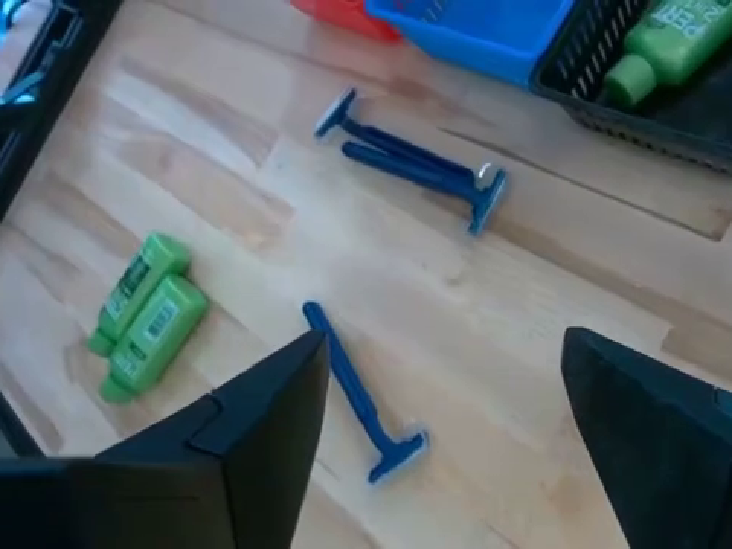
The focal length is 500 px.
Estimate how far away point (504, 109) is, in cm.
29.6
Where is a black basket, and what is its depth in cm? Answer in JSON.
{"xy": [583, 54], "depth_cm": 25.0}
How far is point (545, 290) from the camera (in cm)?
26.4
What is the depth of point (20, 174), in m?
0.49
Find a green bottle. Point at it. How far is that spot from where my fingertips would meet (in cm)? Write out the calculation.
Where the fingertips would meet: pixel (457, 359), depth ≈ 10.9 cm
Green bottle: pixel (162, 260), depth ≈ 35.5 cm
Ahead = object depth - fingertip depth = 35.5 - 10.9 = 24.6 cm
Right of the fingertips ≈ -18.7 cm
Down from the fingertips ≈ -2.9 cm
Total distance = sqrt(ahead^2 + right^2 + down^2) = sqrt(24.6^2 + (-18.7)^2 + (-2.9)^2) = 31.0 cm
